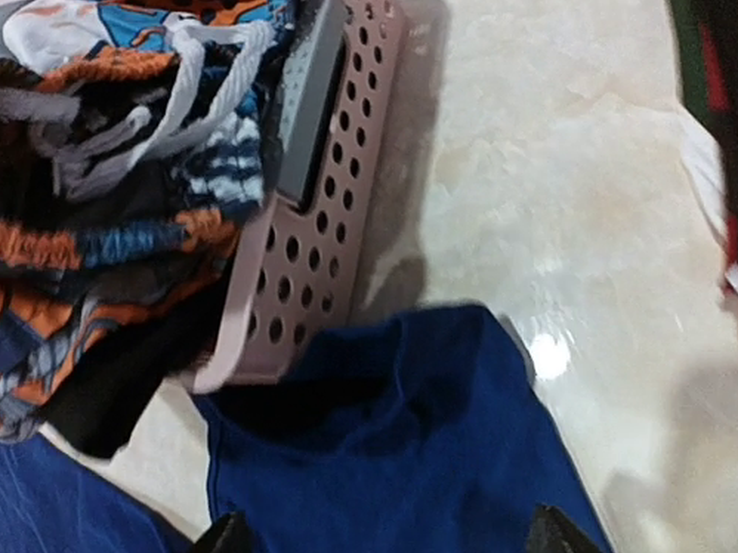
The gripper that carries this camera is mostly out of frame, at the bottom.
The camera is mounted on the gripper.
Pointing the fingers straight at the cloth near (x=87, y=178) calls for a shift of 8.6 cm left and 6.0 cm up.
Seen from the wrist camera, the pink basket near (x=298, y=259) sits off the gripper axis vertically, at 1.8 cm up.
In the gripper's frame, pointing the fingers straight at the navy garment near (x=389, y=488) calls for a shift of 0.1 cm right and 7.2 cm down.
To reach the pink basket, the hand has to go left.
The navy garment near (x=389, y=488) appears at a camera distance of 19.4 cm.
